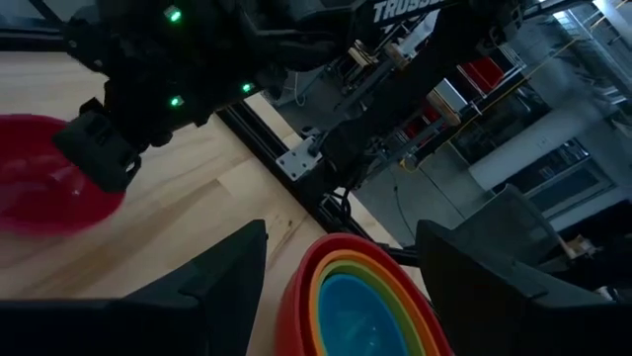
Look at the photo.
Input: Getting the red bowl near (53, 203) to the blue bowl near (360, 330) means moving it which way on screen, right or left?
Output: right
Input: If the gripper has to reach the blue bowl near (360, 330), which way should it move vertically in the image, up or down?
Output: down
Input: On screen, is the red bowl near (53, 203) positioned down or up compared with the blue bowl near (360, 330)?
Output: up
